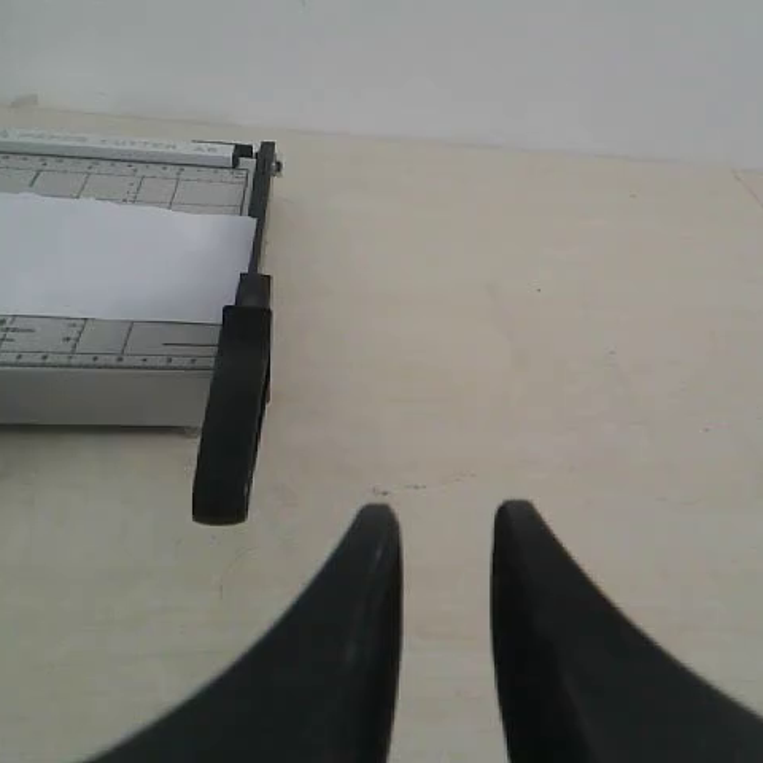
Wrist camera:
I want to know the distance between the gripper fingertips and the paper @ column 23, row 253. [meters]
Around 0.359 meters

